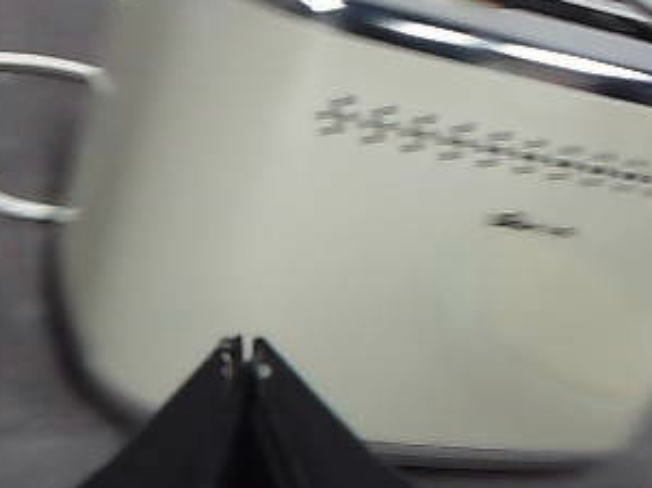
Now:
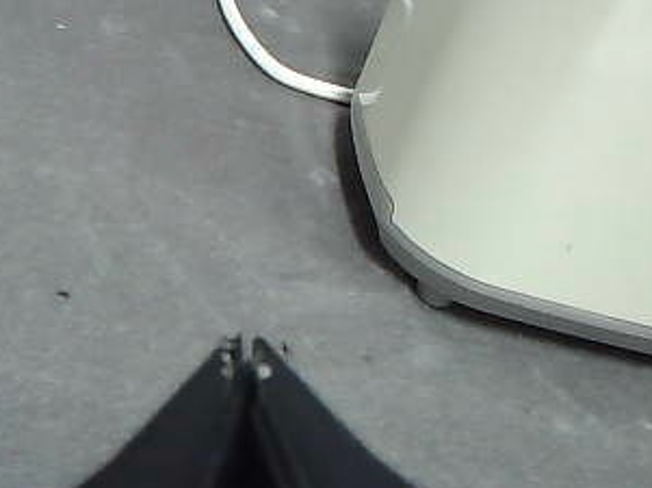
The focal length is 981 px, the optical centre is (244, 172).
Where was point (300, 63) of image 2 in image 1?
[6, 183]
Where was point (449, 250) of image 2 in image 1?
[146, 387]
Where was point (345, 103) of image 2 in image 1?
[52, 224]
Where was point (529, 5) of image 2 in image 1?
[190, 155]
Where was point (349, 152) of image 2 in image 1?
[54, 282]
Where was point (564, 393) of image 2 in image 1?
out of view
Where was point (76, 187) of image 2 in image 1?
out of view
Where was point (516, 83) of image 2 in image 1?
[187, 227]
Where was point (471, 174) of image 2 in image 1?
[157, 314]
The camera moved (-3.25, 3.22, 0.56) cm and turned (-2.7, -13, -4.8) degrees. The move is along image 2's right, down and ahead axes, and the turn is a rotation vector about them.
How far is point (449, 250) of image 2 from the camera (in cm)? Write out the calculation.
In image 1: (146, 387)
Lens distortion: small
Corrected for the turn = (146, 387) rotated by (2.7, 13, 4.8) degrees = (354, 340)
Shift in x = 354 - 449 = -95 px
Pixels from centre = 354 - 244 = 110 px
Depth = (focal length · move right - pixels from centre · move ahead) / shift = (981 · (-3.25) - 110 · 0.56) / (-95) = (-3188.25 - 61.6) / (-95) = -3249.85 / (-95) = 34.2 cm
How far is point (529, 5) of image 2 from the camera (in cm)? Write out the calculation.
In image 1: (190, 155)
Lens distortion: small
Corrected for the turn = (190, 155) rotated by (2.7, 13, 4.8) degrees = (418, 113)
Shift in x = 418 - 529 = -111 px
Pixels from centre = 418 - 244 = 174 px
Depth = (focal length · move right - pixels from centre · move ahead) / shift = (981 · (-3.25) - 174 · 0.56) / (-111) = (-3188.25 - 97.44) / (-111) = -3285.69 / (-111) = 29.6 cm
